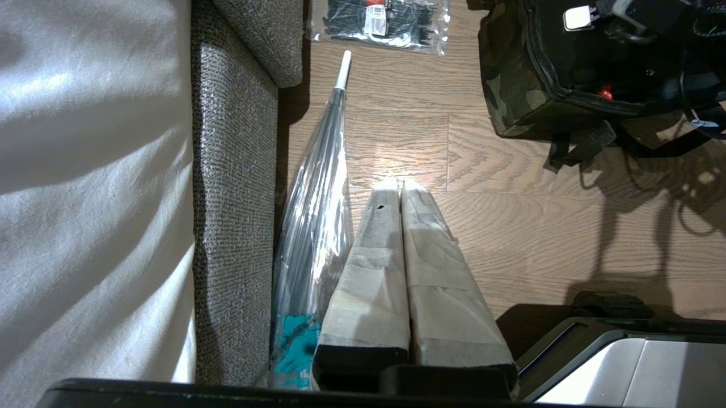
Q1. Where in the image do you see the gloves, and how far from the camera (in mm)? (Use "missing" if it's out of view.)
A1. missing

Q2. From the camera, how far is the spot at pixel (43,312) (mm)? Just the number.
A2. 164

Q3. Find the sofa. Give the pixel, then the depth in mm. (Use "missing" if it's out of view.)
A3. (238,170), 332 millimetres

